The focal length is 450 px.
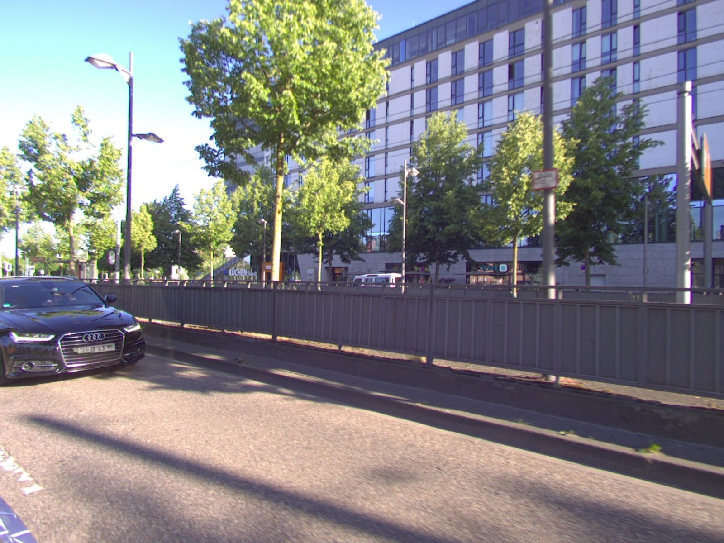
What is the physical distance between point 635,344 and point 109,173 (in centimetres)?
1538

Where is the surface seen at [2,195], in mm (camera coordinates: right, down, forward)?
(-16230, -3355, 19671)

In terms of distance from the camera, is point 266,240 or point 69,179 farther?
point 266,240

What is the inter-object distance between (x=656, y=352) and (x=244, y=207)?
4204cm

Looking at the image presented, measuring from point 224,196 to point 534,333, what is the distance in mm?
27387

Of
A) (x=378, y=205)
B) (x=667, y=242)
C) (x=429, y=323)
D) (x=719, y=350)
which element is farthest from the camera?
(x=378, y=205)

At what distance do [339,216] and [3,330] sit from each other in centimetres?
1728

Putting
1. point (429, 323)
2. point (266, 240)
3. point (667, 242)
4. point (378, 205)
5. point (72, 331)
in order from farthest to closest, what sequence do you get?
point (378, 205) → point (266, 240) → point (667, 242) → point (72, 331) → point (429, 323)

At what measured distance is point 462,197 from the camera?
30.7 metres

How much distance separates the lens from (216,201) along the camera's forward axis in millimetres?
29379

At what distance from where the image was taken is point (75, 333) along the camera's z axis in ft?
22.3

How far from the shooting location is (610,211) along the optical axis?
82.3ft

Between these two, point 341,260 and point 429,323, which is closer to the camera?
point 429,323

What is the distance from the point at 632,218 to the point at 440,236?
34.8ft

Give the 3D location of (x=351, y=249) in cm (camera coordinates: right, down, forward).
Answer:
(-90, -177, 3773)

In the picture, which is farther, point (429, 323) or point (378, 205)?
point (378, 205)

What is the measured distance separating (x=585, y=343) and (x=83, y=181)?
15.8 m

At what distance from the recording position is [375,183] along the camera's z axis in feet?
172

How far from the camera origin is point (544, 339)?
4582 mm

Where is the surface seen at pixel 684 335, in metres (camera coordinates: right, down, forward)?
(2.65, 0.51, 3.85)

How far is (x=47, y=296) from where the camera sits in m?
8.56

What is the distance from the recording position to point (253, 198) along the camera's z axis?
42877 millimetres

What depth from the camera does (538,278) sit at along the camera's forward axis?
4088 cm
